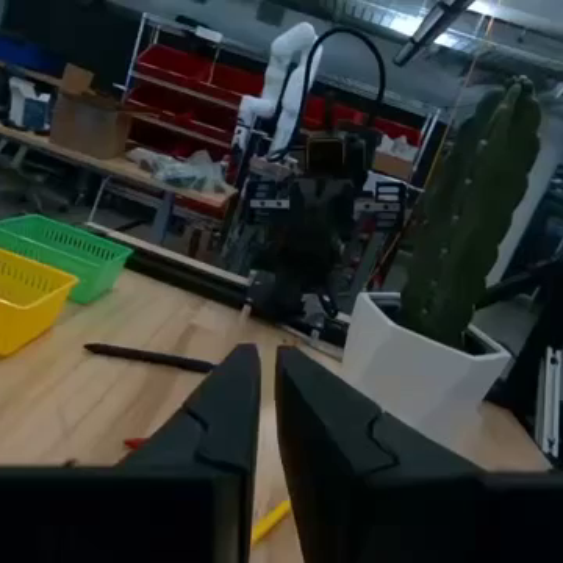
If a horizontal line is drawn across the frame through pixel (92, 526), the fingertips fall above it.
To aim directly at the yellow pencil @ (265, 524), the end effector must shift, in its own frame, down.
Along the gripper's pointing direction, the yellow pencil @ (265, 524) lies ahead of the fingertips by 18 centimetres.
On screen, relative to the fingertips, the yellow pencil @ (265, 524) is lower.
